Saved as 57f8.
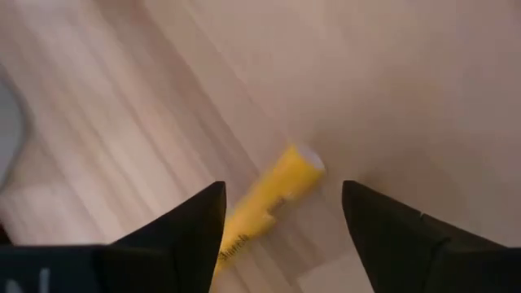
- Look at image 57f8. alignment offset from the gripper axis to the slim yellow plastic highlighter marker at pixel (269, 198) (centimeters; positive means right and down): -0.7, 0.6
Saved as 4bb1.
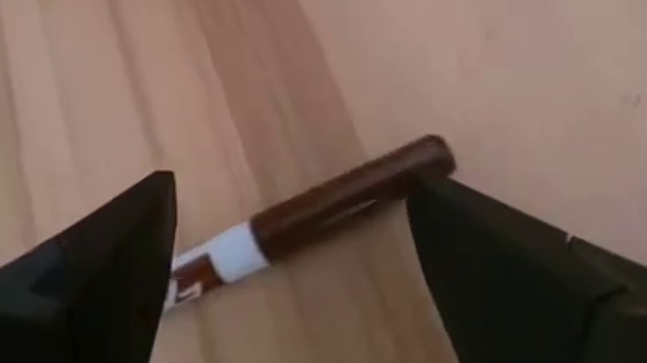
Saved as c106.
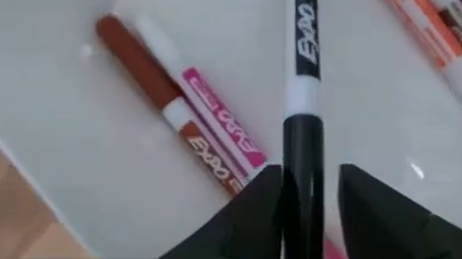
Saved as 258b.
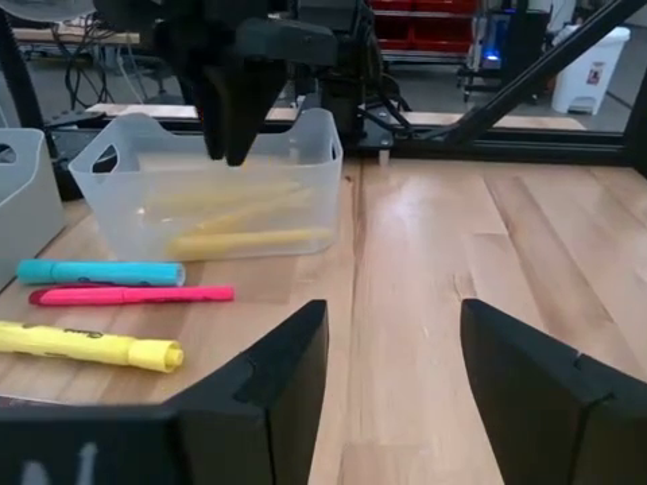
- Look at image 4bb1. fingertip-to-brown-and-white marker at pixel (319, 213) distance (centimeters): 1.1
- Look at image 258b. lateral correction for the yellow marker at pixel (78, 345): left
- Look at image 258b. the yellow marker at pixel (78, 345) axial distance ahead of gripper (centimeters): 12.3
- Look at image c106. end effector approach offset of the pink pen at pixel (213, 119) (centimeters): 4.7
